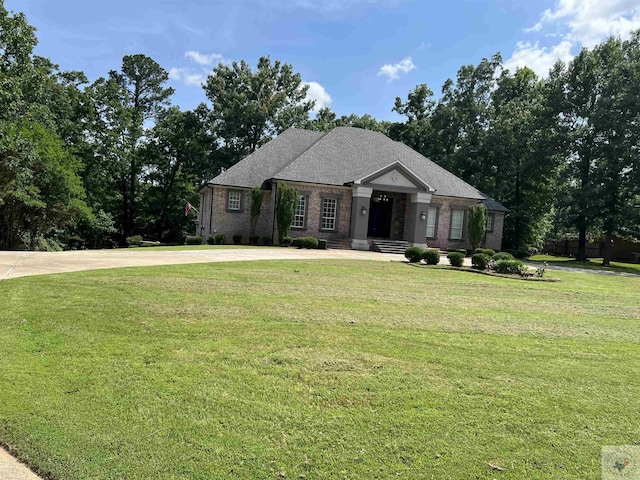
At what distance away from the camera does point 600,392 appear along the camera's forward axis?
16.0 ft

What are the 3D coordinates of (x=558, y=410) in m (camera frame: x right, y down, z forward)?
(2.32, 1.66, 4.37)

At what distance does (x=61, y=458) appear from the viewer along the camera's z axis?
3.29m

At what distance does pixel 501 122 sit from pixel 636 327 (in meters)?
32.1

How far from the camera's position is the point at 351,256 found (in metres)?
21.8

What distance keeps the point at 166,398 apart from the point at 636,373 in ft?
18.3

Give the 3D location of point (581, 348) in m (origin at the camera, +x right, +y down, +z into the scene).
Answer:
(3.90, 1.62, 6.70)

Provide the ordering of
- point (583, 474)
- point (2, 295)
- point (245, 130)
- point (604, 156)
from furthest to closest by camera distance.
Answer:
1. point (245, 130)
2. point (604, 156)
3. point (2, 295)
4. point (583, 474)

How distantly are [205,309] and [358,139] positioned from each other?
86.8 ft

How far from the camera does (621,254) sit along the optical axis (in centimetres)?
4381

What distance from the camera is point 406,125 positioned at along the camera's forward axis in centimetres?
4675

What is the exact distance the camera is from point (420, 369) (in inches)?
208

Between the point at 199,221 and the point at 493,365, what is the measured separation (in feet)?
98.8

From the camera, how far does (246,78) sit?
43031 millimetres

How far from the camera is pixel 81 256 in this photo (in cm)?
1582

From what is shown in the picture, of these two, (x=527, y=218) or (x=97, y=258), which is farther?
(x=527, y=218)

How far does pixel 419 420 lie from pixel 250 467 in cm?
158

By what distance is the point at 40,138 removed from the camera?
2783 centimetres

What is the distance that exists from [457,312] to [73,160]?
101 ft

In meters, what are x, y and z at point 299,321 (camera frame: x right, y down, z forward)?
(-0.33, 1.32, 7.30)

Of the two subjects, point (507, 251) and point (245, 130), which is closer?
point (507, 251)

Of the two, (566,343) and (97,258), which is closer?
(566,343)

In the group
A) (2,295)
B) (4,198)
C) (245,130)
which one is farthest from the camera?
(245,130)
